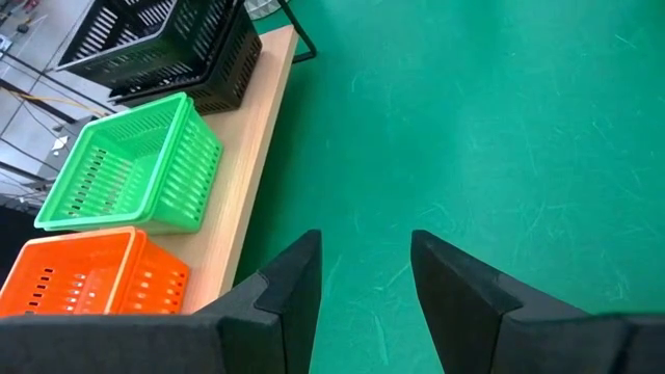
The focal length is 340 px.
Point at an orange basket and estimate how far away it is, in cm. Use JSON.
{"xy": [100, 271], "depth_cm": 31.1}
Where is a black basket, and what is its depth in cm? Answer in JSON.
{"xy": [141, 43], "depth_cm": 27.5}
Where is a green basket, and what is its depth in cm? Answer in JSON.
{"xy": [139, 169], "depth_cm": 36.0}
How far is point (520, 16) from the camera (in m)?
0.295
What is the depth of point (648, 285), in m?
0.180
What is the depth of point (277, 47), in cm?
36.1
